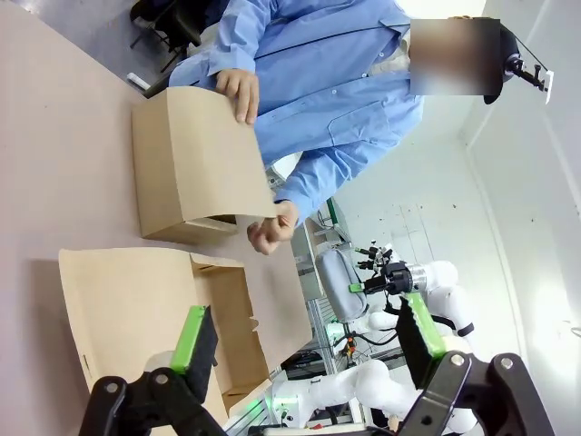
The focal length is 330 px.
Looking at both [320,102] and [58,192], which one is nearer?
[58,192]

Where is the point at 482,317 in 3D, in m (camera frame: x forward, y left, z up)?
(3.068, -2.096, -1.031)

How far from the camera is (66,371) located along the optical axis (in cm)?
27.5

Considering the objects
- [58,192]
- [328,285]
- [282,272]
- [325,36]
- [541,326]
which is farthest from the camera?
[541,326]

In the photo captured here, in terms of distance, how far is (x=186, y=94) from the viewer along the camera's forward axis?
51.9 cm

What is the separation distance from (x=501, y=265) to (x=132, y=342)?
3776mm

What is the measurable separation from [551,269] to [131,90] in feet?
9.984

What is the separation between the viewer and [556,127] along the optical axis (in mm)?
1693

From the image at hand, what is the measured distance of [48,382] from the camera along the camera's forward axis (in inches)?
9.68

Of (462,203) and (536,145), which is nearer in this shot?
(536,145)

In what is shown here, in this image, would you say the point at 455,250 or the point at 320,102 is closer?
the point at 320,102

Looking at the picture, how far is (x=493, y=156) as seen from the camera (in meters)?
2.860

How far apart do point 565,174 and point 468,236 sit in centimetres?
163.0

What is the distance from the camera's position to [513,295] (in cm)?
293.2

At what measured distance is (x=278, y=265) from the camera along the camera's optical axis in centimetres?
107.3

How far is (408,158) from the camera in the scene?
144.23 inches

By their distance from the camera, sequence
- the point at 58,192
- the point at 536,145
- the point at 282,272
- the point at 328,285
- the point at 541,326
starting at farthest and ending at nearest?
the point at 541,326 > the point at 536,145 > the point at 282,272 > the point at 328,285 > the point at 58,192

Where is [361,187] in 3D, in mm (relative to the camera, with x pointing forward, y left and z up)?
(3754, -830, 409)

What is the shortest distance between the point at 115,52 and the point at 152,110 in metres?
1.459

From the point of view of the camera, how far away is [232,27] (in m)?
0.592

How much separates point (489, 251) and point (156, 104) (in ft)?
11.979

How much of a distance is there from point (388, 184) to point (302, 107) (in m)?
3.140

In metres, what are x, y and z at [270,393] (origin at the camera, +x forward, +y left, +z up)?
(0.986, 0.067, -0.563)
